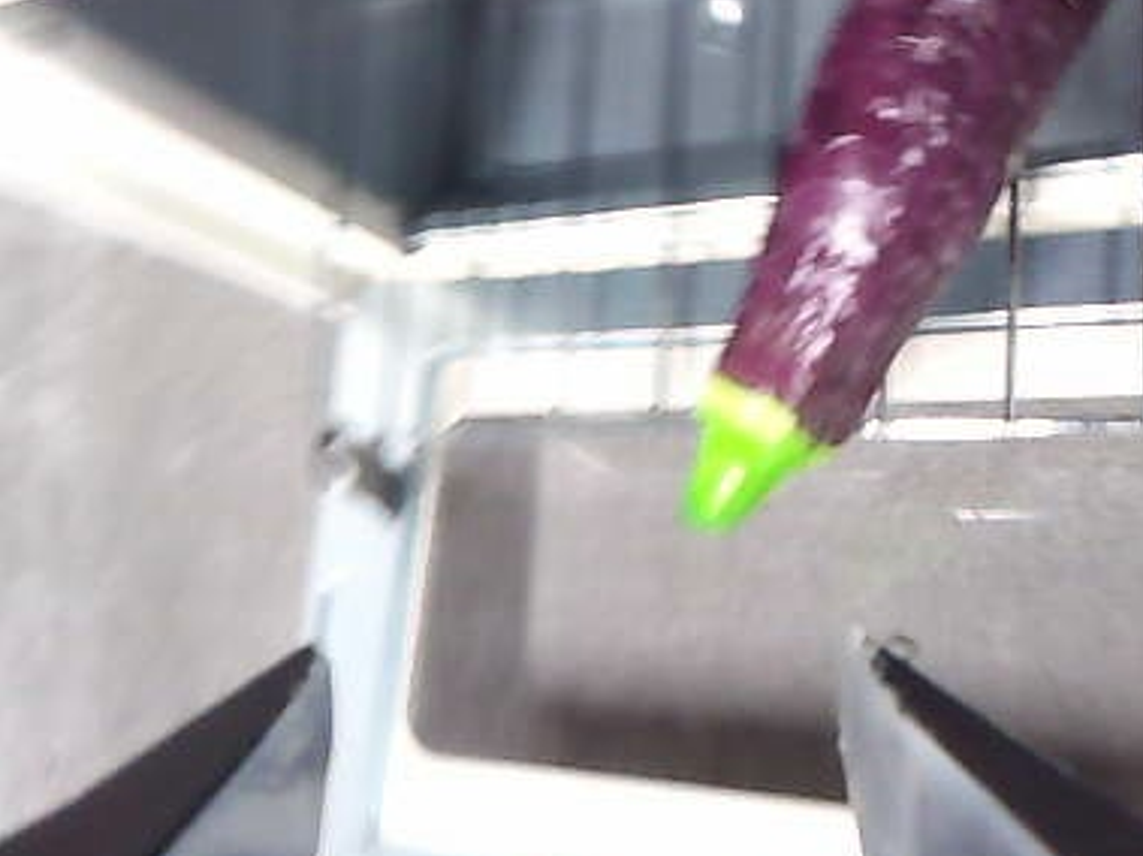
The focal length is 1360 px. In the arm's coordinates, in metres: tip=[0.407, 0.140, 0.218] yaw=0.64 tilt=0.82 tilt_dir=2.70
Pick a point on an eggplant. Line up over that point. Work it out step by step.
Eggplant: pixel (954, 58)
Where the gripper would land: (992, 794)
Error right in the image ≈ 0.028 m, after correcting for the viewing angle (in raw pixels, the point is left of the landing spot)
Error up in the image ≈ 0.103 m
Image right, in the arm's axes = (cos(yaw), sin(yaw)) = (cos(0.64), sin(0.64)) = (0.802, 0.597)
Image up, in the arm's axes = (-sin(yaw), cos(yaw)) = (-0.597, 0.802)
Move = error right × image right + error up × image up = 0.028 × (0.802, 0.597) + 0.103 × (-0.597, 0.802) = (-0.039, 0.099) m
Target = tip + move = (0.407, 0.140) + (-0.039, 0.099) = (0.368, 0.239) m
Distance to move = √((-0.039)² + 0.099²) = 0.106 m
Lined up to begin with (within 0.02 m)? 0.106 ≥ 0.02, so no
